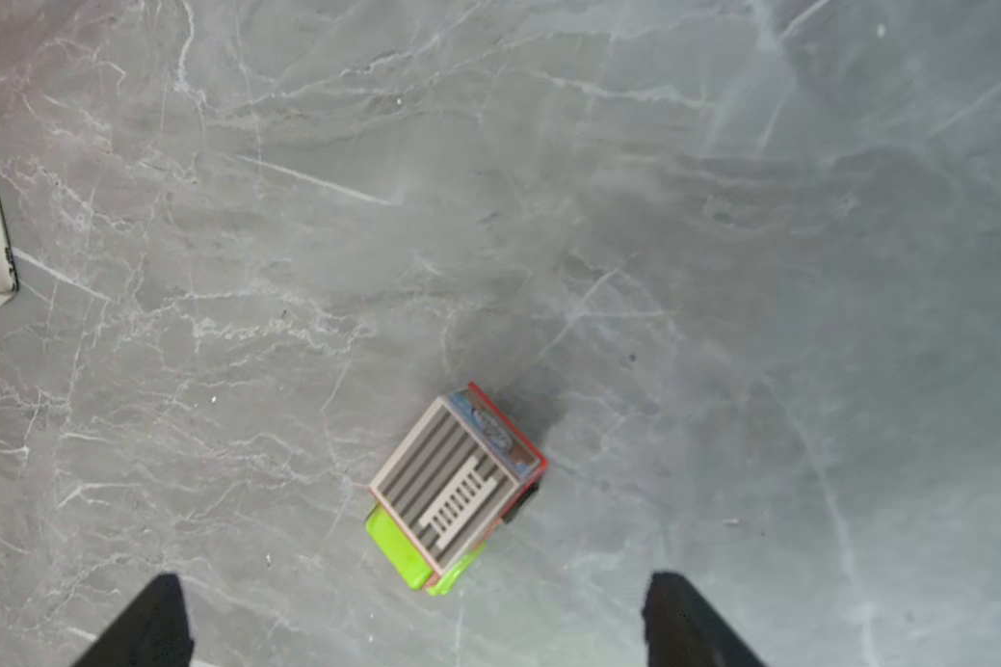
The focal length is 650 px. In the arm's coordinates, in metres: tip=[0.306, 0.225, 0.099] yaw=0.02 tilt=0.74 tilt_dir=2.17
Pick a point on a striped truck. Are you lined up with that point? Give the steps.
Striped truck: pixel (452, 487)
Going straight down, the gripper lands at: (568, 490)
Offset right in the image ~ -0.018 m
Offset up in the image ~ 0.005 m
Image right, in the arm's axes = (cos(yaw), sin(yaw)) = (cos(0.02), sin(0.02)) = (1.000, 0.020)
Image up, in the arm's axes = (-sin(yaw), cos(yaw)) = (-0.020, 1.000)
Move = offset right * image right + offset up * image up = -0.018 * (1.000, 0.020) + 0.005 * (-0.020, 1.000) = (-0.018, 0.005) m
Goal = tip + move = (0.306, 0.225) + (-0.018, 0.005) = (0.288, 0.230) m
Distance to move = sqrt((-0.018)**2 + 0.005**2) = 0.019 m
Lined up (within 0.02 m)? 0.019 < 0.02, so yes
